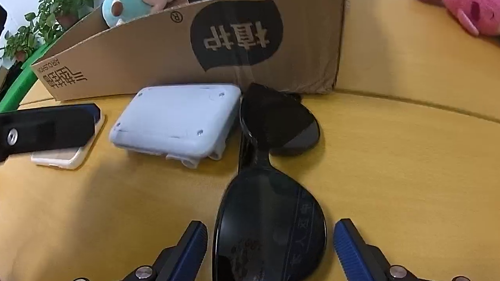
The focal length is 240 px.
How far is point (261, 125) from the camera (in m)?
0.144
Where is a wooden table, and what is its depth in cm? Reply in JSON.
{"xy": [444, 186], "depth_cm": 12.3}
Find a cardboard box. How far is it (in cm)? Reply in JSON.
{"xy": [229, 44], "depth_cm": 14.9}
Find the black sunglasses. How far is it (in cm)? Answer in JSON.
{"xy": [269, 234], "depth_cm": 10.2}
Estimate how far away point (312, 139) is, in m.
0.151
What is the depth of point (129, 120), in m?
0.169
